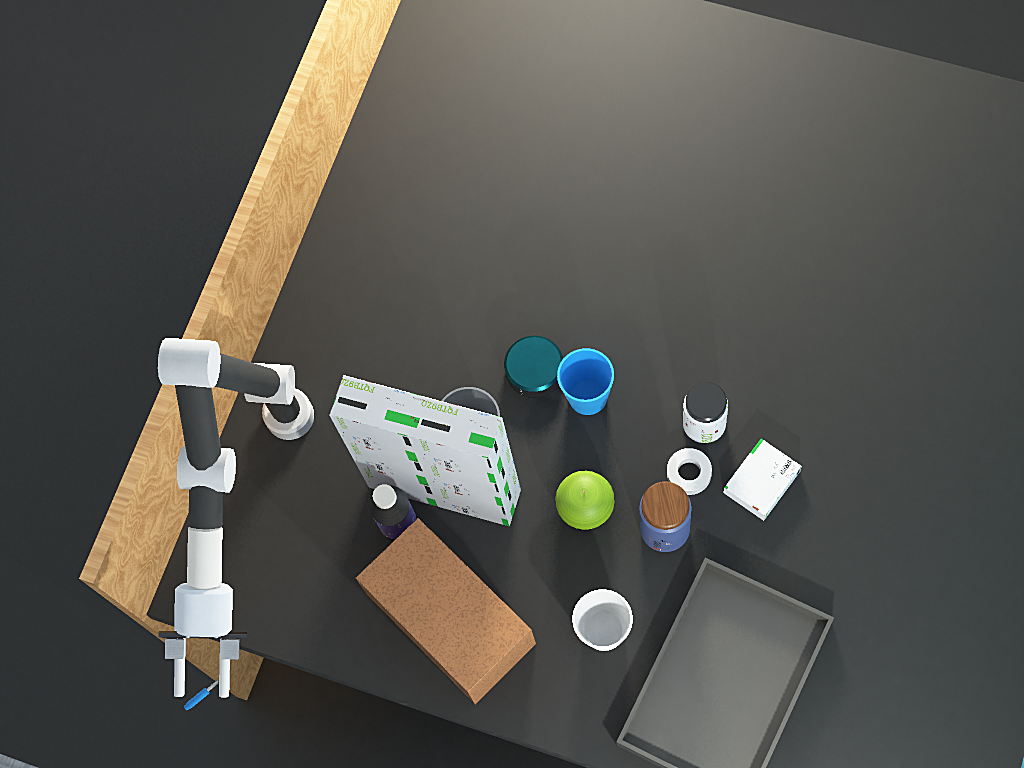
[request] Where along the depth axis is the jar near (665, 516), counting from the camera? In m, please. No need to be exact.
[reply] ~2.3 meters
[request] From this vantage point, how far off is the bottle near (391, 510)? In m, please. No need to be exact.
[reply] ~2.4 meters
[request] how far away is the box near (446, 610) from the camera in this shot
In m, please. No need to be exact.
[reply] ~2.3 meters
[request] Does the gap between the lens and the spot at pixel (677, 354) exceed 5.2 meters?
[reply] nope
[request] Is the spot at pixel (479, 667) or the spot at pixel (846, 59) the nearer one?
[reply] the spot at pixel (479, 667)
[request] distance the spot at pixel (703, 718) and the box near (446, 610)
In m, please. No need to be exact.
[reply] ~0.4 meters
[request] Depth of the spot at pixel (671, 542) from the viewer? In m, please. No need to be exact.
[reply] ~2.4 meters
